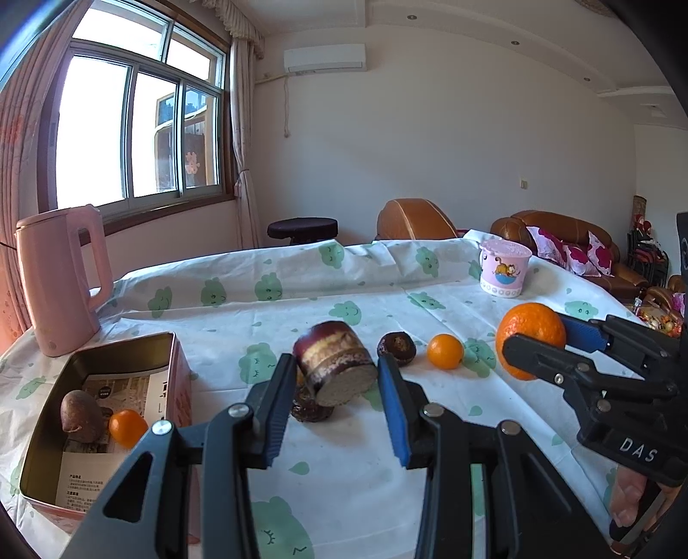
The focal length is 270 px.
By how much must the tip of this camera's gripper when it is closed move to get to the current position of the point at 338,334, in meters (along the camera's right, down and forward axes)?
(0.001, -0.017, -0.013)

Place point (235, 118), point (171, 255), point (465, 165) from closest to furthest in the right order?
point (171, 255) → point (235, 118) → point (465, 165)

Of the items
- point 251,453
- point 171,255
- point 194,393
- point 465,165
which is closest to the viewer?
point 251,453

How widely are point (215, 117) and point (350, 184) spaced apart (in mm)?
1430

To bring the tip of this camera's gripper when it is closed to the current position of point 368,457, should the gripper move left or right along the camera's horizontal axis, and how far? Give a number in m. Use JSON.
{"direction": "right", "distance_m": 0.023}

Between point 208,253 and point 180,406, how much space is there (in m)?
1.900

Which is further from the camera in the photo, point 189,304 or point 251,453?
point 189,304

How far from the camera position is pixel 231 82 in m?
1.586

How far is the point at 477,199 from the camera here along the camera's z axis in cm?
230.6

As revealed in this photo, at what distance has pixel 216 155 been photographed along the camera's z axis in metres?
1.875

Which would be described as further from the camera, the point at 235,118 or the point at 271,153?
the point at 271,153

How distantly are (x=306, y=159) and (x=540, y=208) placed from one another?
8.671ft

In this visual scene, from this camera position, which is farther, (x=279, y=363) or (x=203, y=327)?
(x=203, y=327)

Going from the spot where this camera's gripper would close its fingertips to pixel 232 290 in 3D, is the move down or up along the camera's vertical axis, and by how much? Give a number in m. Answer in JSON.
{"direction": "up", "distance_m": 0.041}

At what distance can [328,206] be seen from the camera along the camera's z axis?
8.055 feet

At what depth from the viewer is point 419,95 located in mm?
1931

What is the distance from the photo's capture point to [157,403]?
19.1 cm

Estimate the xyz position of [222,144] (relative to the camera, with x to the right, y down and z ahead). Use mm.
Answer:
(-997, -1317, 1881)

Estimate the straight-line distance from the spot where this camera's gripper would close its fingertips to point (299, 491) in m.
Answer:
0.097

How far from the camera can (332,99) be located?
202.2cm

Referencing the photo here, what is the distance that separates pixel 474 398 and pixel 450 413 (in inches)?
6.52

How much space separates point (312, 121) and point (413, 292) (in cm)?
240.6

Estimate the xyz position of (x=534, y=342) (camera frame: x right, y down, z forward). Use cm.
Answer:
(9.8, 2.4, 10.2)

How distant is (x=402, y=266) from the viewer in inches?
17.70

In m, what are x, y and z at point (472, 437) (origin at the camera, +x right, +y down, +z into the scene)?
(0.043, 0.045, 0.066)

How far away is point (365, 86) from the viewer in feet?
6.365

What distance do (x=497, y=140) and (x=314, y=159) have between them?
193.4cm
